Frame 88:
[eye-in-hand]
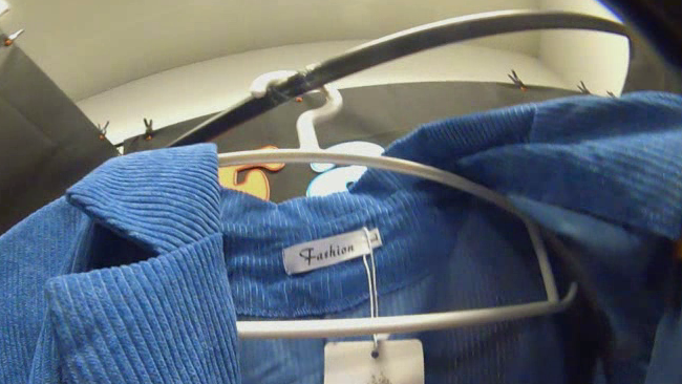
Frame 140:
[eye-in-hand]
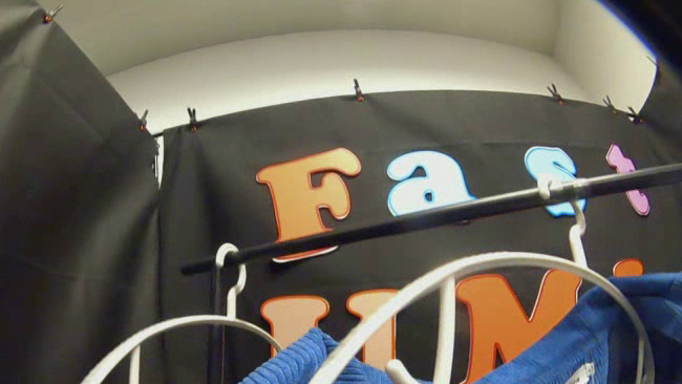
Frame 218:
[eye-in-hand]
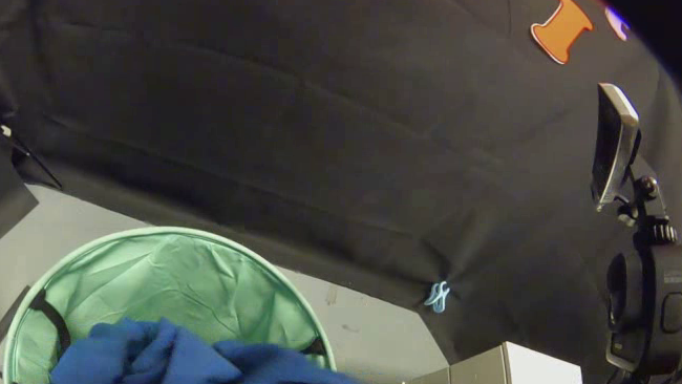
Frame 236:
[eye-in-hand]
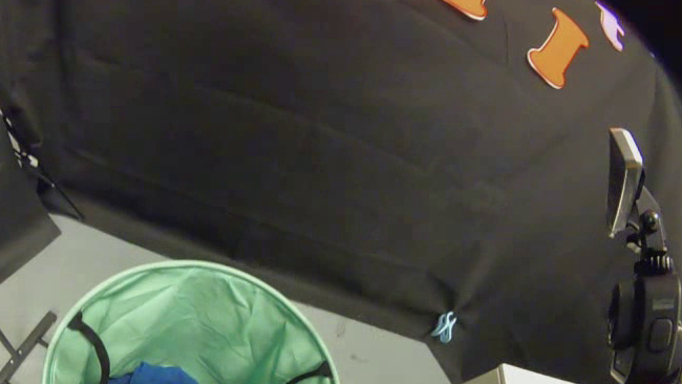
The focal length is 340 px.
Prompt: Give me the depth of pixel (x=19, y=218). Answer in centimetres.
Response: 53.0 cm

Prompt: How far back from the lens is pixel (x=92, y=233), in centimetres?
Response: 73.1 cm

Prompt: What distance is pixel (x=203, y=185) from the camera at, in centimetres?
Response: 75.0 cm

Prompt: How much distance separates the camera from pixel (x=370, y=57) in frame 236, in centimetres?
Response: 62.3 cm

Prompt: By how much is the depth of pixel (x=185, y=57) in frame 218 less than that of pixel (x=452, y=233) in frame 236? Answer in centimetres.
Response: 40.7 cm

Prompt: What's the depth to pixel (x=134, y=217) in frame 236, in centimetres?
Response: 76.4 cm

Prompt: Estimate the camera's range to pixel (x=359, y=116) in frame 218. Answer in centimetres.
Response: 71.9 cm

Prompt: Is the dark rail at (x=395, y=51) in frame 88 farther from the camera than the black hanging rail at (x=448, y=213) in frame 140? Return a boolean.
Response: False

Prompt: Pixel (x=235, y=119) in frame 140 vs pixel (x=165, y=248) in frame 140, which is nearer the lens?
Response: Pixel (x=165, y=248) in frame 140

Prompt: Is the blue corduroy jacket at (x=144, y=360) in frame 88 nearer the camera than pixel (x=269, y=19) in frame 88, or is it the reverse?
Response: The blue corduroy jacket at (x=144, y=360) in frame 88

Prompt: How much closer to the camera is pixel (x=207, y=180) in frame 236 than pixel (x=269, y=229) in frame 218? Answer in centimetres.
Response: 17.5 cm

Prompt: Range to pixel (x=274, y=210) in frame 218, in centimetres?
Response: 87.2 cm

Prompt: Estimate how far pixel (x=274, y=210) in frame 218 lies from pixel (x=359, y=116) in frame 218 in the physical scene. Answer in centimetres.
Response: 36.1 cm

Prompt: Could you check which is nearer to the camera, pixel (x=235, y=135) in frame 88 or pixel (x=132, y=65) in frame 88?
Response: Pixel (x=235, y=135) in frame 88

